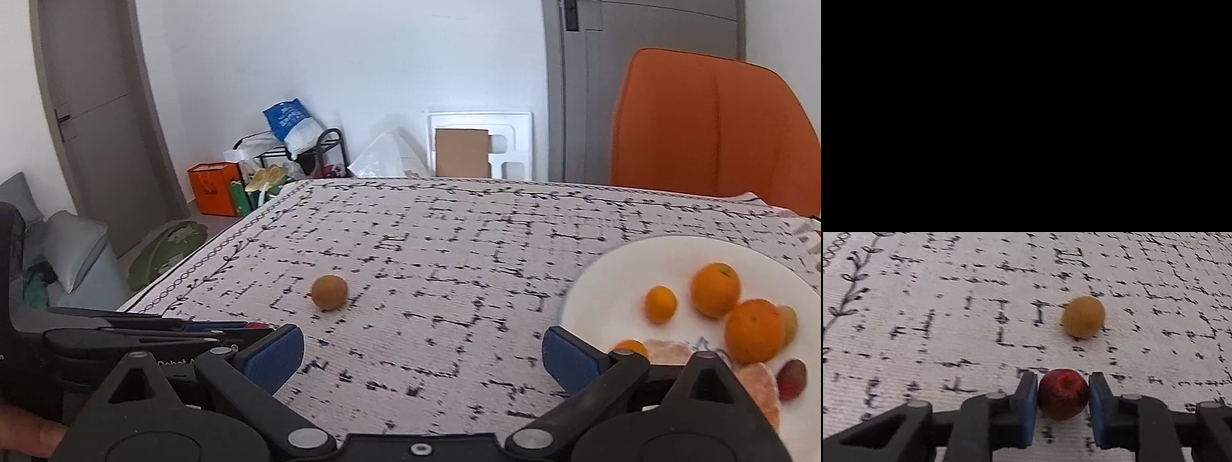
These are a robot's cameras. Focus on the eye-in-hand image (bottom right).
Prompt: Tell me if the round brownish-yellow fruit seen at <1084, 317> would slide into a 2 inches opening without touching the sides.
Response: yes

Prompt: Which of the small dark red fruit seen at <1063, 395> and the patterned tablecloth seen at <924, 283> is the camera farther from? Answer in a sentence.
Response: The patterned tablecloth is farther.

